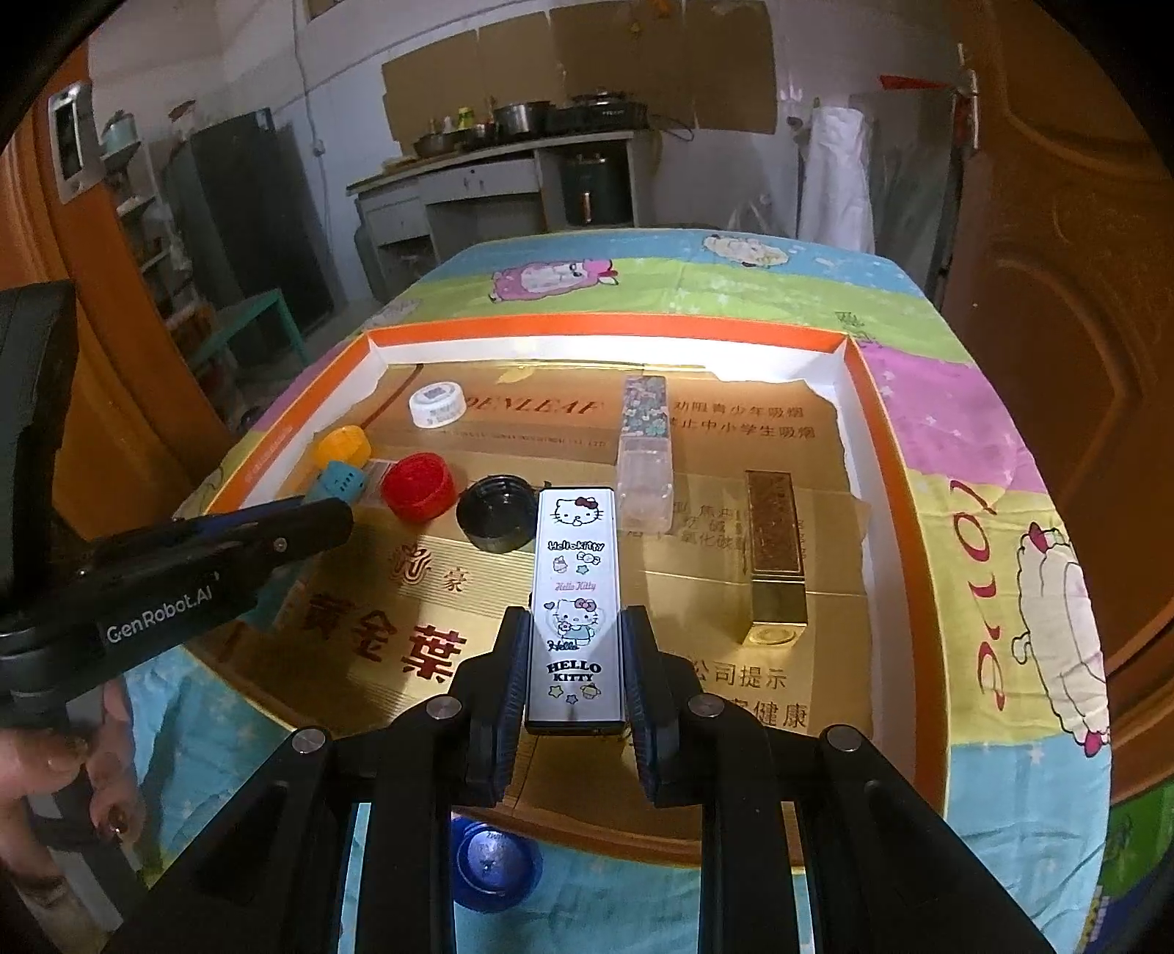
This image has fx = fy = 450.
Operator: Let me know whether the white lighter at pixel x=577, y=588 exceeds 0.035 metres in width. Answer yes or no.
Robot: No
